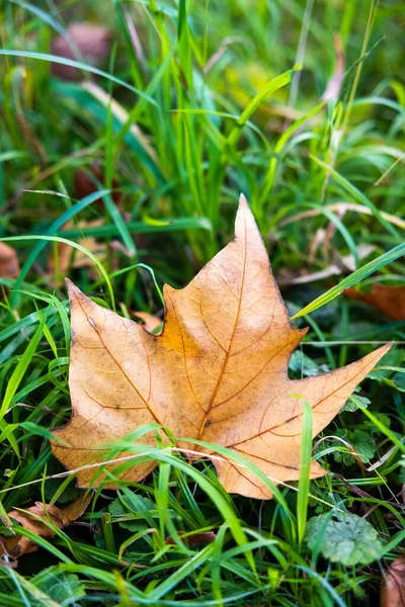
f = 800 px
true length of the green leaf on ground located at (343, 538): 31 millimeters
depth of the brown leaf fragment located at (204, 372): 349 millimeters
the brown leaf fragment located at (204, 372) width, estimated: 136 millimeters
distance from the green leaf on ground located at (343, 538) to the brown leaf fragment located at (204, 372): 90 millimeters
